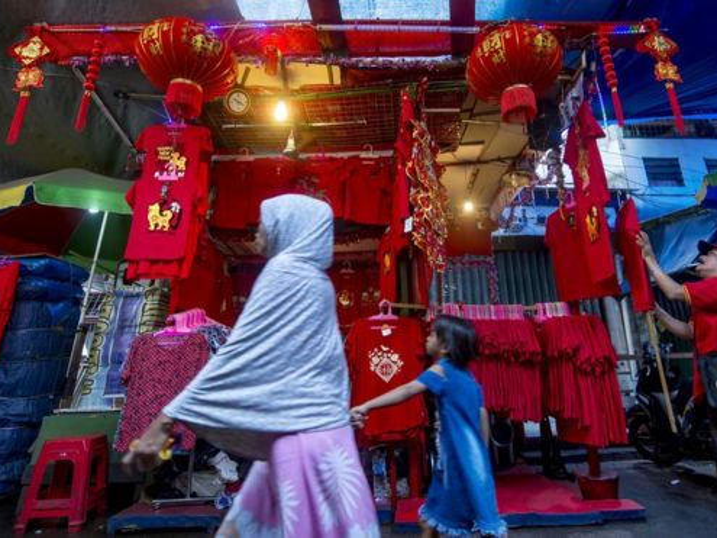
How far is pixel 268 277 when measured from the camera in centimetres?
162

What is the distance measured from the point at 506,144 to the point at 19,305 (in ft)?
23.1

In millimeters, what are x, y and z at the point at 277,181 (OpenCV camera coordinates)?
(-1156, -1276, 5906)

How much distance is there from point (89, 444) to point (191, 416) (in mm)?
3518

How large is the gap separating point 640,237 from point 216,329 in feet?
14.3

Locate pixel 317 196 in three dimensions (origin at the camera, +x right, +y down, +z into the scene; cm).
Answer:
(-56, -106, 580)

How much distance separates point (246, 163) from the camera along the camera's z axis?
5.99m

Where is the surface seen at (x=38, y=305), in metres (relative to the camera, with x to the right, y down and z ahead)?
(-4.10, 0.47, 5.54)

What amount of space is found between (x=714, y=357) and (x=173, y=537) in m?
4.50

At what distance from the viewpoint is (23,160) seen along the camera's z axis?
20.6ft

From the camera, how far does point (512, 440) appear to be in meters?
5.24

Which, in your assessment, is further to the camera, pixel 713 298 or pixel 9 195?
pixel 9 195

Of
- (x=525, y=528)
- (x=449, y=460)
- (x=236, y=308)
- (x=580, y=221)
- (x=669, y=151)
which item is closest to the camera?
(x=449, y=460)

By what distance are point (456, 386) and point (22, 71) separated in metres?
5.14

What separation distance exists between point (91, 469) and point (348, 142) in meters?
4.96

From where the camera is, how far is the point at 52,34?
452cm

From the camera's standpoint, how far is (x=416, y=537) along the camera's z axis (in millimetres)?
3277

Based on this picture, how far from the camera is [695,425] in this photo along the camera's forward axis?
4.79 metres

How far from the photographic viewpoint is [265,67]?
4.41 meters

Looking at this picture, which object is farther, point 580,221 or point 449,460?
point 580,221

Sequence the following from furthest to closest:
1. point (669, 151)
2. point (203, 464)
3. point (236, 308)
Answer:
point (669, 151) > point (236, 308) > point (203, 464)

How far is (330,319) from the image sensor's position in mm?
1683

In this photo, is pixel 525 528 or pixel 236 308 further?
pixel 236 308
